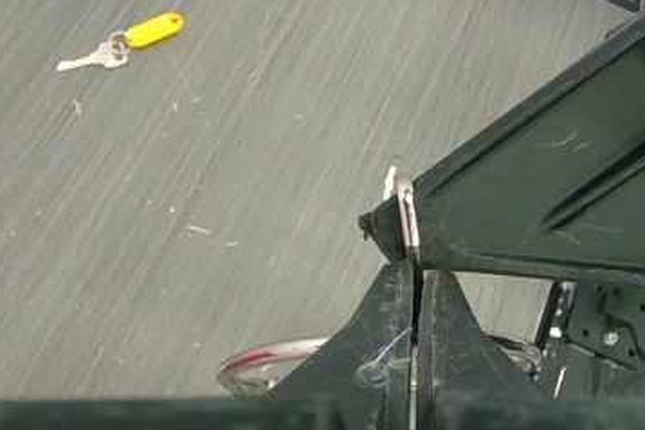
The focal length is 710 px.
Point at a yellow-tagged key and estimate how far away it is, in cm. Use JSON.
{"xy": [159, 27], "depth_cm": 57.2}
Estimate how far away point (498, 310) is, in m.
0.55
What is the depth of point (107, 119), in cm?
54.0
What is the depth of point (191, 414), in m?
0.04
